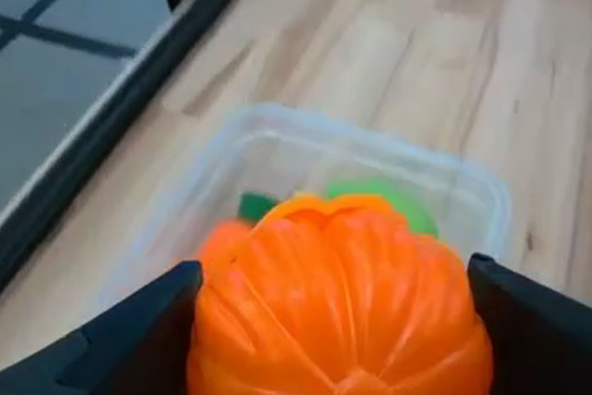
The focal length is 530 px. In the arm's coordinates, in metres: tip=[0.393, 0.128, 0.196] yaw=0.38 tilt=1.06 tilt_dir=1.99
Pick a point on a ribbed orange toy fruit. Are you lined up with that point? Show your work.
Ribbed orange toy fruit: at (339, 356)
Going straight down, the gripper lands at: (330, 284)
Error right in the picture ≈ 0.000 m
Error up in the picture ≈ -0.027 m
Picture right, in the arm's axes = (cos(yaw), sin(yaw)) = (cos(0.38), sin(0.38)) = (0.929, 0.371)
Picture up, in the arm's axes = (-sin(yaw), cos(yaw)) = (-0.371, 0.929)
Move = error right × picture right + error up × picture up = 0.000 × (0.929, 0.371) + (-0.027) × (-0.371, 0.929) = (0.010, -0.025) m
Target = tip + move = (0.393, 0.128) + (0.010, -0.025) = (0.403, 0.103) m
Distance to move = √(0.010² + (-0.025)²) = 0.027 m
Lined up (within 0.02 m)? 0.027 ≥ 0.02, so no
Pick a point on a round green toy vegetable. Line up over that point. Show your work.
Round green toy vegetable: at (380, 183)
Going straight down, the gripper lands at: (330, 284)
Error right in the picture ≈ 0.037 m
Error up in the picture ≈ 0.144 m
Picture right, in the arm's axes = (cos(yaw), sin(yaw)) = (cos(0.38), sin(0.38)) = (0.929, 0.371)
Picture up, in the arm's axes = (-sin(yaw), cos(yaw)) = (-0.371, 0.929)
Move = error right × picture right + error up × picture up = 0.037 × (0.929, 0.371) + 0.144 × (-0.371, 0.929) = (-0.019, 0.148) m
Target = tip + move = (0.393, 0.128) + (-0.019, 0.148) = (0.374, 0.276) m
Distance to move = √((-0.019)² + 0.148²) = 0.149 m
Lined up before moving (within 0.02 m)? 0.149 ≥ 0.02, so no
